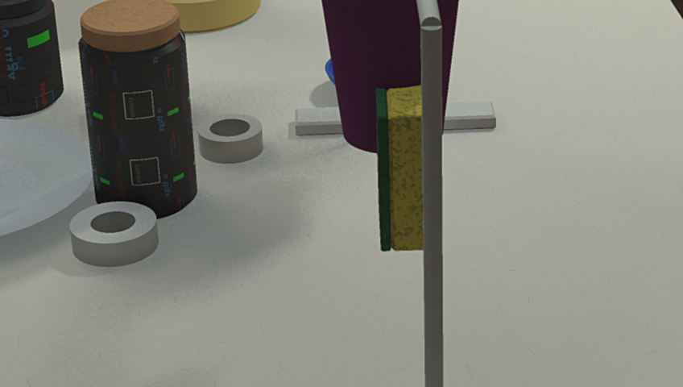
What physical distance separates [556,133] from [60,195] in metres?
0.393

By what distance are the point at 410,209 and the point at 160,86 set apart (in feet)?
1.003

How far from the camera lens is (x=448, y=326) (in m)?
1.125

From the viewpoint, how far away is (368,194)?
129.0cm

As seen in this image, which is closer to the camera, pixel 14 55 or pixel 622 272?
pixel 622 272

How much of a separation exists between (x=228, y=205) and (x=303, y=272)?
116mm

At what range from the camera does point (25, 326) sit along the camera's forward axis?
114.0 centimetres

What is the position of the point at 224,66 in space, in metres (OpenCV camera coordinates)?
(-0.102, -0.111, 1.510)

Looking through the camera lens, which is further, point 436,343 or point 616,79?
point 616,79

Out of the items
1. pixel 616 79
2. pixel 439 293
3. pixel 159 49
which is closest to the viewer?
pixel 439 293

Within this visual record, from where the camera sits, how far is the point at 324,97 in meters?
1.445

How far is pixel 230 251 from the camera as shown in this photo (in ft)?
4.006

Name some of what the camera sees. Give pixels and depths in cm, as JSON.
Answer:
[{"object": "jar", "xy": [138, 105], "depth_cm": 121.5}]

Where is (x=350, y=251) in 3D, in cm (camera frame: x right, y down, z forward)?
(0.7, 4.1, 121.6)

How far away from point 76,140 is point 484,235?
340 millimetres

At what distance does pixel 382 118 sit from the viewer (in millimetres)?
947

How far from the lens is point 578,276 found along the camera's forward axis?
3.854 ft

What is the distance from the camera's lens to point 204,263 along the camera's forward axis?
120.7 cm
